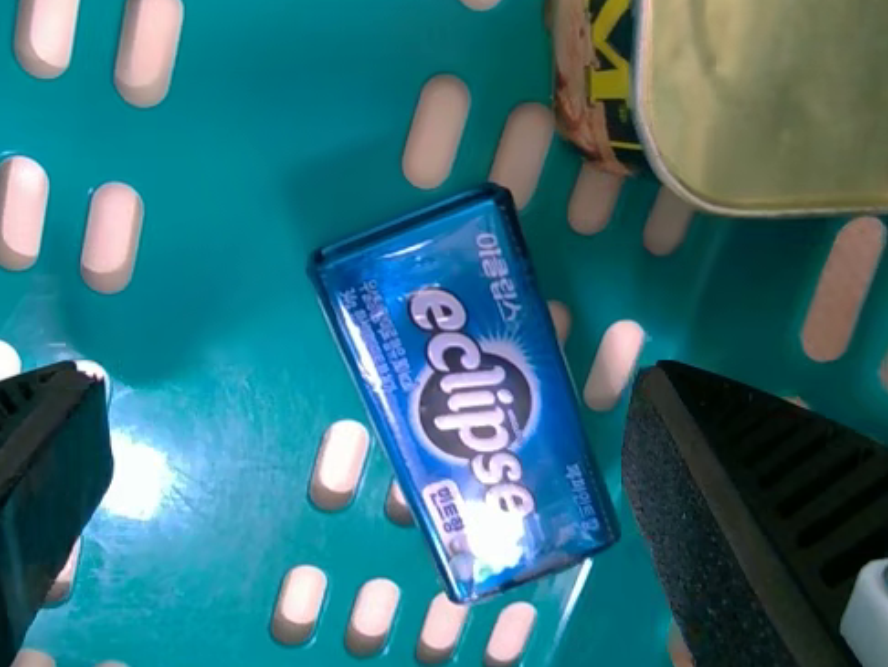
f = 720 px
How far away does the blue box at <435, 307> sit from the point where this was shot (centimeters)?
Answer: 13 cm
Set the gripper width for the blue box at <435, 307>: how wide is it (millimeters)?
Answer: 38 mm
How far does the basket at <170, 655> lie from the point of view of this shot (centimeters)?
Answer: 17 cm
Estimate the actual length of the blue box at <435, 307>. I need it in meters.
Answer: 0.08 m
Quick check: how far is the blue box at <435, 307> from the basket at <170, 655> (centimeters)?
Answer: 11 cm
